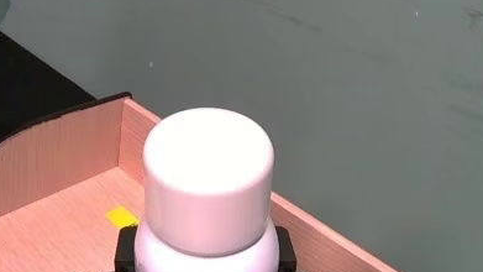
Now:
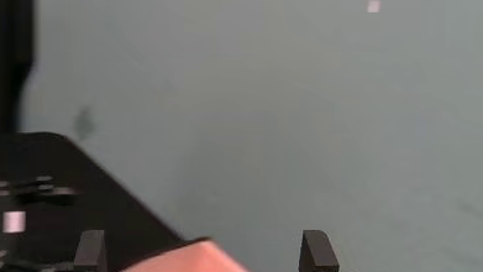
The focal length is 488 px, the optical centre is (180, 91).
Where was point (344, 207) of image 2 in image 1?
[309, 44]
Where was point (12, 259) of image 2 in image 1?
out of view
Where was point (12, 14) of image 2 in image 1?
out of view
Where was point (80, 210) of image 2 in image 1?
out of view
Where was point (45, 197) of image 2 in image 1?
out of view
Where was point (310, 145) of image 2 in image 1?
out of view
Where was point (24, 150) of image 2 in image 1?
out of view
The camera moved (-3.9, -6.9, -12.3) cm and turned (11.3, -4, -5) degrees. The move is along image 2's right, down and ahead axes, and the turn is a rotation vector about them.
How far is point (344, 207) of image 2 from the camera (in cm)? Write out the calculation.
Match in image 1: (309, 44)
Lens distortion: small
With the camera's turn undone = (309, 44) rotated by (-11.3, 4, 5) degrees = (346, 154)
Shift in y = 154 − 207 = -53 px
Pixels from centre = 154 − 91 = 63 px
Depth = (focal length × move down − pixels from centre × move ahead) / shift = (488 × (-6.9) − 63 × (-12.3)) / (-53) = (-3367.2 − (-774.9)) / (-53) = -2592.3 / (-53) = 48.9 cm
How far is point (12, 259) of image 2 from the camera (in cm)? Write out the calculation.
Match in image 1: out of view, so can't triangulate
Estimated depth ≈ 38.8 cm
